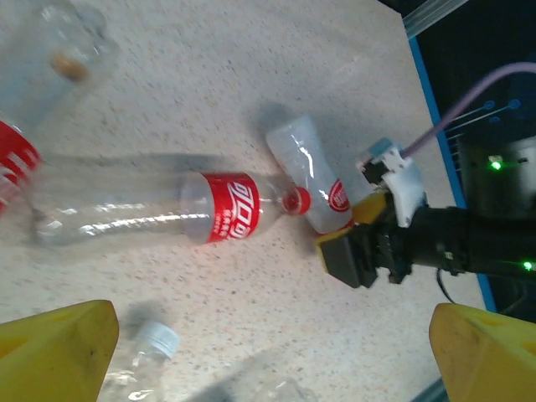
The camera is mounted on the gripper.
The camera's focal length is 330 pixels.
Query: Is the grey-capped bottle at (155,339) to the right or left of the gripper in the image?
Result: left
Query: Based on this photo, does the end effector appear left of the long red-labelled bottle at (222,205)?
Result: No
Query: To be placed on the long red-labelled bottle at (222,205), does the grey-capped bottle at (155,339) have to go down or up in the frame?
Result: up
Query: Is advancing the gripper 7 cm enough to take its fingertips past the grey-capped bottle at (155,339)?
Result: No
